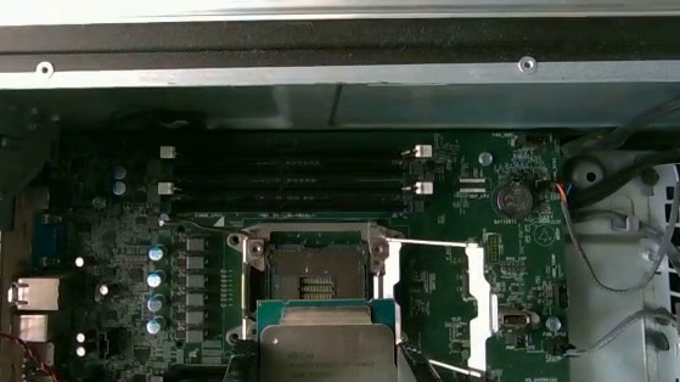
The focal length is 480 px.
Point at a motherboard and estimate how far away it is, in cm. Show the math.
Location: (170, 231)
Edge pixels: (26, 274), (564, 271)
Size in the image = √((564 - 26)² + (274 - 271)²) = 538 px
Actual size ≈ 30.2 cm
Distance from the camera = focal length × actual size / size in the image = 480 × 30.2 / 538 = 26.9 cm
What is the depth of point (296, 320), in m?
0.153
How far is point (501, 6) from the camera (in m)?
0.308
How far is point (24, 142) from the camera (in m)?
0.224
